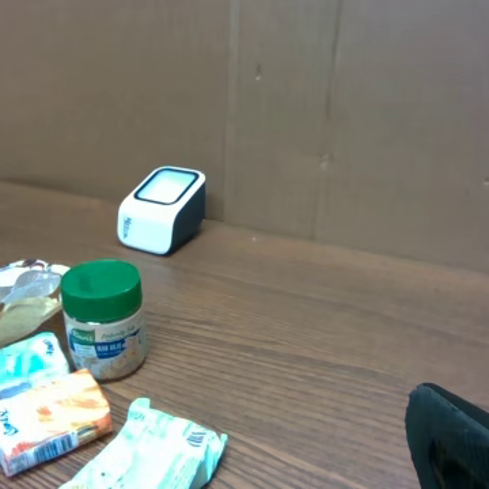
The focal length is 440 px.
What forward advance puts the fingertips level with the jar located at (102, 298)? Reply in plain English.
Looks like 21.8 cm.
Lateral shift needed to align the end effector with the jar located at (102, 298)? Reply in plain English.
From here, 7.4 cm to the left.
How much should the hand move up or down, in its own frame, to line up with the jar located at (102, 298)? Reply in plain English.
The gripper should go 10.8 cm down.
